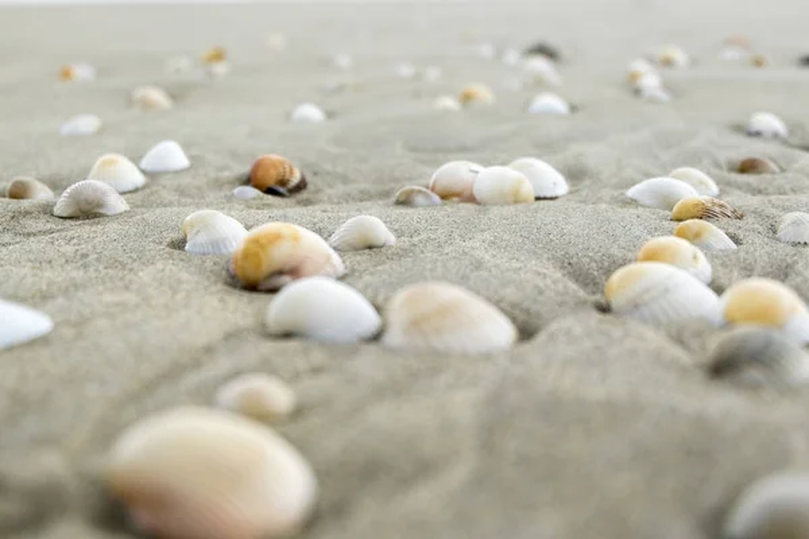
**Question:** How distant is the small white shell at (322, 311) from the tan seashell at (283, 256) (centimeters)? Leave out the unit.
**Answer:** 4.2

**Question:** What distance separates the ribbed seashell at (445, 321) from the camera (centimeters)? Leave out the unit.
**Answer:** 31.9

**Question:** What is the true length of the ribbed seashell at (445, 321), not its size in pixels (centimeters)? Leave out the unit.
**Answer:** 3.5

